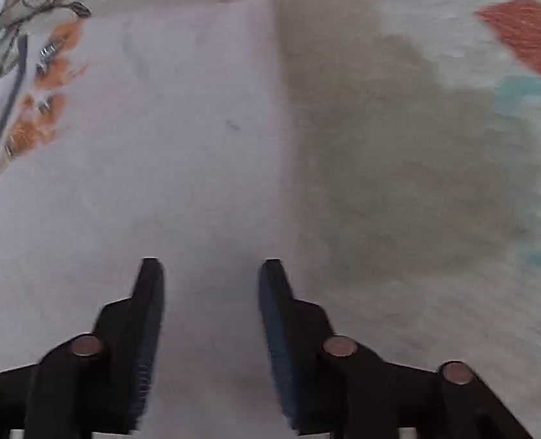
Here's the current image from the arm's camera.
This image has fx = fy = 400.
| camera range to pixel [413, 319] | 14.9 centimetres |
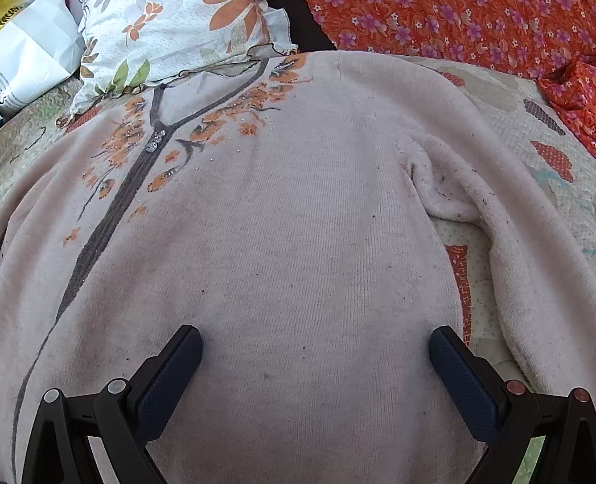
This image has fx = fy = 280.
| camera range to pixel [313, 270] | 12.7 centimetres |
